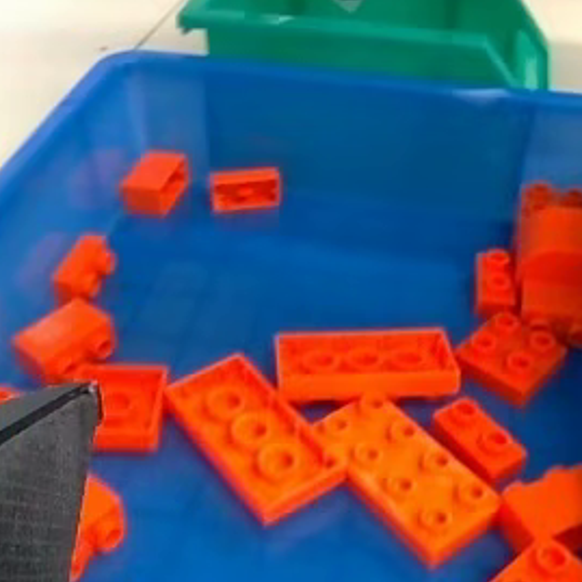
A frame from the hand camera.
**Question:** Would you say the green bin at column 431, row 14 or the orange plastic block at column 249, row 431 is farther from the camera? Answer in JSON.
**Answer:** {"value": "green bin"}

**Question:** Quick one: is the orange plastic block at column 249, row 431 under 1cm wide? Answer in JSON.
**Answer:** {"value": false}

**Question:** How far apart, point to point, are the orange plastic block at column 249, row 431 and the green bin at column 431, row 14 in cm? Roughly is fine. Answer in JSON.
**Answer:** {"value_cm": 30}

